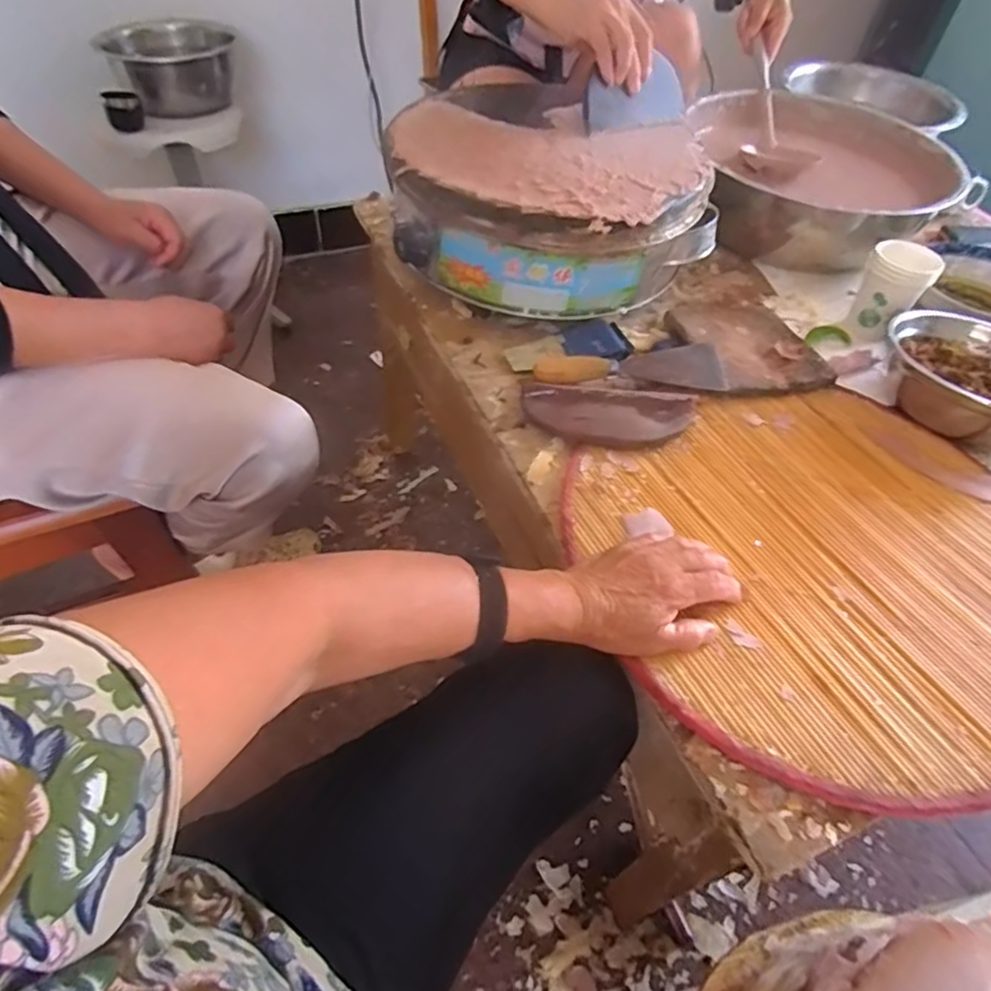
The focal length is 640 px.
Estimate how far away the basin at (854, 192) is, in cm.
91.4
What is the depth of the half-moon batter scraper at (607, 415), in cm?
63.4
